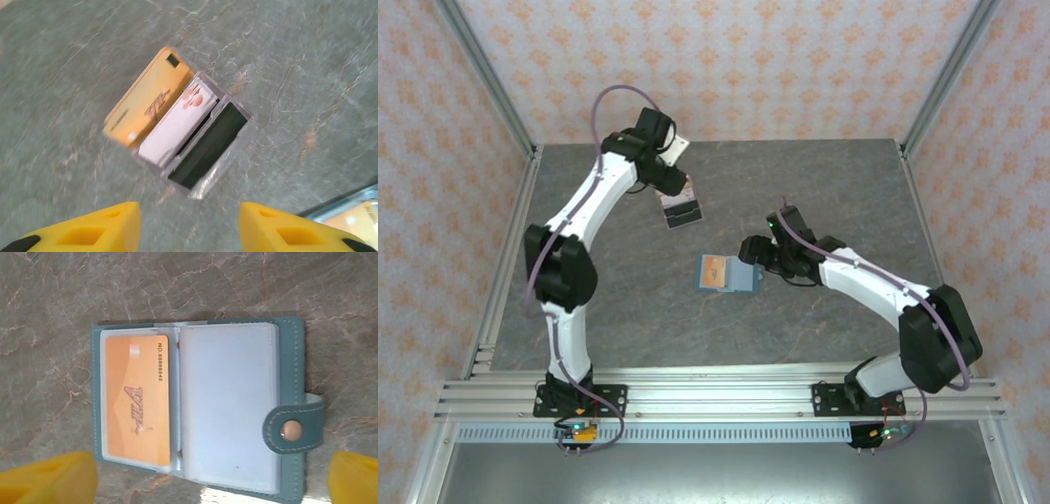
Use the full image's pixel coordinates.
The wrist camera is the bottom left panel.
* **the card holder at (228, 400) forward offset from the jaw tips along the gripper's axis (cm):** 8.2
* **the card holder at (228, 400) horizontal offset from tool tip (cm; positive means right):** 1.0
